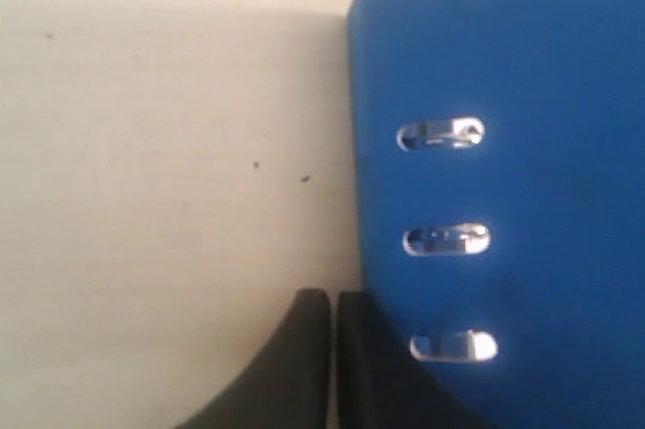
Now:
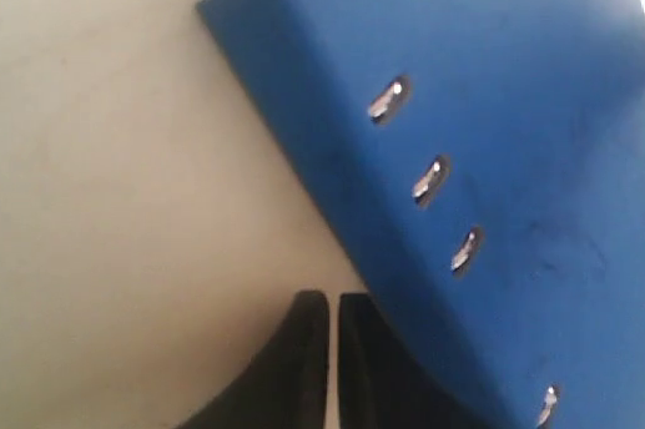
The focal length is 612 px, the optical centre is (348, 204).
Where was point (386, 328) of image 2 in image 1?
on the gripper
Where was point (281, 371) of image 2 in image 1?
on the gripper
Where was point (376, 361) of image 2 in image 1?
on the gripper
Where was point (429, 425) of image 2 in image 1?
on the gripper
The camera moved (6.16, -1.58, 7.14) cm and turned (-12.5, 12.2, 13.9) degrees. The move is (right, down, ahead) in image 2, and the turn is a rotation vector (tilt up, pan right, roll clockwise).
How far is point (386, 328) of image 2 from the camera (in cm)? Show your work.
In image 1: it moves with the camera, so can't triangulate
Depth ≈ 10.1 cm
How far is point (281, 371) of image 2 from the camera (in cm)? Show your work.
In image 1: it moves with the camera, so can't triangulate
Depth ≈ 8.5 cm
